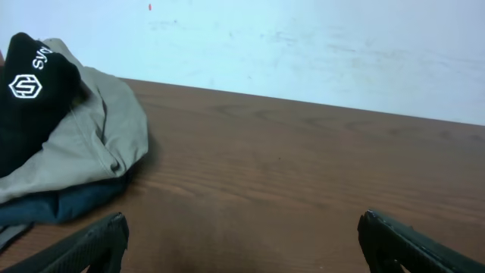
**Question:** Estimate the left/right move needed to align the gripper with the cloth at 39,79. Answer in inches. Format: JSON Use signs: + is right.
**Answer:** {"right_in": -7.4}

